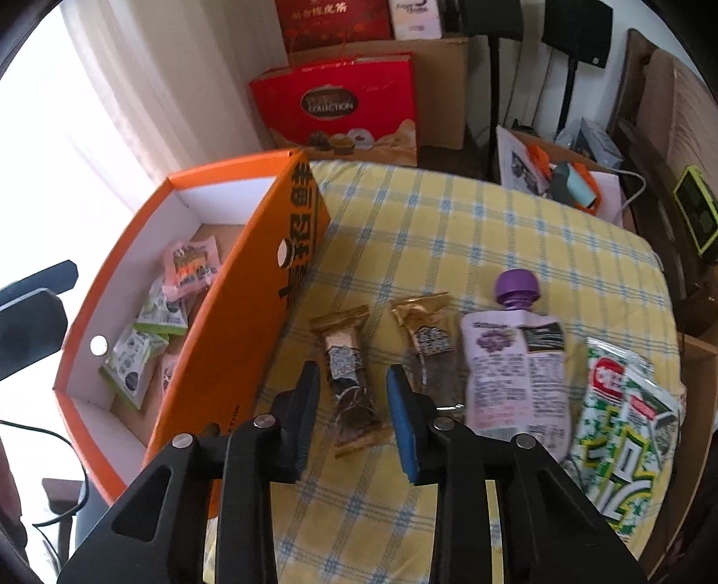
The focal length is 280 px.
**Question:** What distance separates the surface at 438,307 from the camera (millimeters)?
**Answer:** 165 mm

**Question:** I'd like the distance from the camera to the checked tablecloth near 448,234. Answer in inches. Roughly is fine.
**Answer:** 8 in

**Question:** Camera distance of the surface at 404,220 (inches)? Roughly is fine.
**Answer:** 9 in

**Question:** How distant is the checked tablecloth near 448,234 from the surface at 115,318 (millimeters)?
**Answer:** 312 mm

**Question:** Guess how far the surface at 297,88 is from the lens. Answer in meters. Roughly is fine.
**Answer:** 0.41 m

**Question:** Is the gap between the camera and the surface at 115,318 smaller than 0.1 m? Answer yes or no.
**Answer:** no

